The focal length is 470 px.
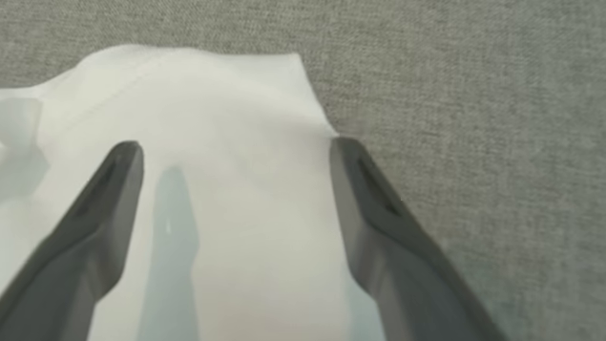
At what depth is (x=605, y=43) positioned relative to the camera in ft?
0.434

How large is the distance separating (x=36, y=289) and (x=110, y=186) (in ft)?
0.081

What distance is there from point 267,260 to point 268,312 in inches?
0.47

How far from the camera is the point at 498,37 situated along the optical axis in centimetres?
13.3

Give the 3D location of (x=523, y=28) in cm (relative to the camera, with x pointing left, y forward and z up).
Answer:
(-5.8, 13.3, 3.8)

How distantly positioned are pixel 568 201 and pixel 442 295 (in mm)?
65

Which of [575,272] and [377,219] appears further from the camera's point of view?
[575,272]

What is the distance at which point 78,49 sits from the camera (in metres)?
0.133

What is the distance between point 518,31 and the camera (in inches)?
5.24

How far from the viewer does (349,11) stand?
0.136 meters

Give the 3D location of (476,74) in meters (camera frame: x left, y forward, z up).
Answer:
(-0.045, 0.130, 0.026)

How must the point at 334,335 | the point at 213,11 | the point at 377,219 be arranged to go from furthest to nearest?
1. the point at 213,11
2. the point at 334,335
3. the point at 377,219

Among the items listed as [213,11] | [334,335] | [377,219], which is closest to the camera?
[377,219]

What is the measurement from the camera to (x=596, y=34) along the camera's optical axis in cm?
13.3

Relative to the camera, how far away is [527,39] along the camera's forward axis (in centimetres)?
13.3

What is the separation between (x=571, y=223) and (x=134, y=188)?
3.90 inches

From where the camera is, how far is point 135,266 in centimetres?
11.9

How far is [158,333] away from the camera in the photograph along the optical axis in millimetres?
114

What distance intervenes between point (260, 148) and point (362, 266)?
0.151 feet

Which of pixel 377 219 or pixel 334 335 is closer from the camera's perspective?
pixel 377 219

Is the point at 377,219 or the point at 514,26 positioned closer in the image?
the point at 377,219

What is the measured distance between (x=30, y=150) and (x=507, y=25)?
135 millimetres

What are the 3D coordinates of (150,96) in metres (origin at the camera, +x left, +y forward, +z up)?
(0.042, 0.125, 0.020)
